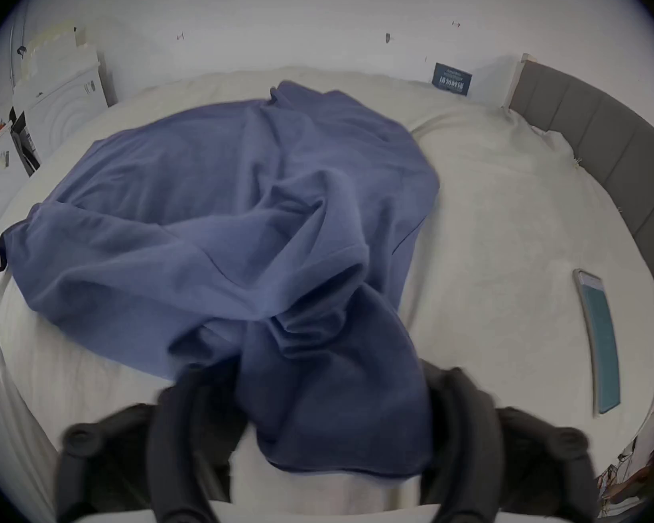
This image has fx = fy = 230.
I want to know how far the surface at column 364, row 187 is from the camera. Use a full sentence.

In camera coordinates, the surface at column 364, row 187 has a depth of 15.9 cm.

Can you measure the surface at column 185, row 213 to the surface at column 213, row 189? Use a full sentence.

The actual distance between the surface at column 185, row 213 and the surface at column 213, row 189 is close to 3.4 cm.

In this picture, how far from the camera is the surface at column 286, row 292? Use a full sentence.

Looking through the camera, the surface at column 286, row 292 is about 9.8 cm away.

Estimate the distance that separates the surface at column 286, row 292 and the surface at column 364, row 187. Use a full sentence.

Measured point to point, the surface at column 286, row 292 and the surface at column 364, row 187 are 10.1 cm apart.

